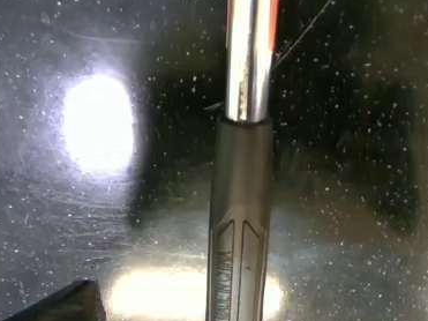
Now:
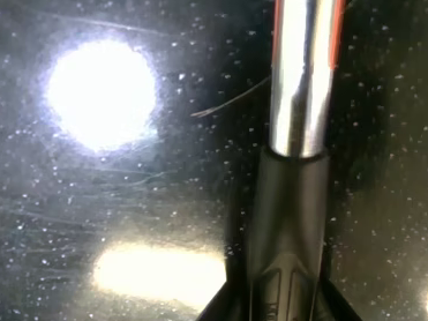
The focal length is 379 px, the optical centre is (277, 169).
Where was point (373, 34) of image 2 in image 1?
[341, 33]
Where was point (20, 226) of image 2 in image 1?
[69, 214]
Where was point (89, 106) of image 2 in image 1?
[123, 108]
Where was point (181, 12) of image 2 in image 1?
[192, 27]
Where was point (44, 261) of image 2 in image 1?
[89, 243]
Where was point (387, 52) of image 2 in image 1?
[355, 45]
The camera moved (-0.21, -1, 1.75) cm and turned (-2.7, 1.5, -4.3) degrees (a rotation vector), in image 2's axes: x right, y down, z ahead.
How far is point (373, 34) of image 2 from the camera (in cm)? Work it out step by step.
Match in image 1: (341, 33)
Lens distortion: small
Without the rotation = (341, 33) rotated by (2.7, -1.5, 4.3) degrees = (343, 18)
Parallax in x = 343 - 373 = -30 px
Pixels from centre = 343 - 277 = 66 px
Depth = (focal length * move right - pixels from centre * move ahead) / parallax = (379 * (-0.21) - 66 * 1.75) / (-30) = (-79.59 - 115.5) / (-30) = -195.09 / (-30) = 6.5 cm
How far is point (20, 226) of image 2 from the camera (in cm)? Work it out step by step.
Match in image 1: (69, 214)
Lens distortion: small
Without the rotation = (69, 214) rotated by (2.7, -1.5, 4.3) degrees = (55, 180)
Parallax in y = 180 - 226 = -46 px
Pixels from centre = 180 - 169 = 11 px
Depth = (focal length * move down - pixels from centre * move ahead) / parallax = (379 * (-1) - 11 * 1.75) / (-46) = (-379 - 19.25) / (-46) = -398.25 / (-46) = 8.7 cm
